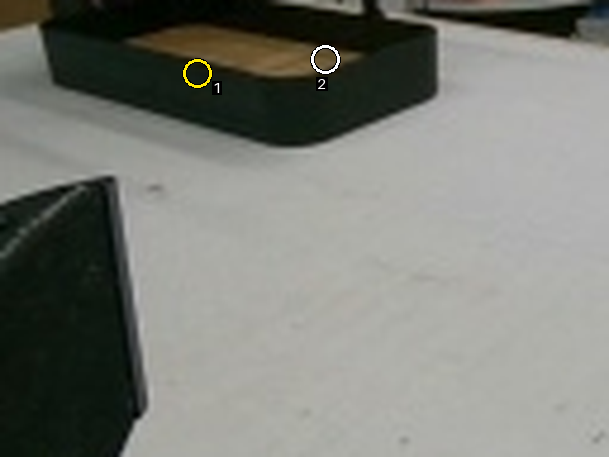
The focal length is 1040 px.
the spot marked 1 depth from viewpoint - 18 inches
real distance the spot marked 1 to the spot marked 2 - 3 inches
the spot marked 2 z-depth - 20 inches
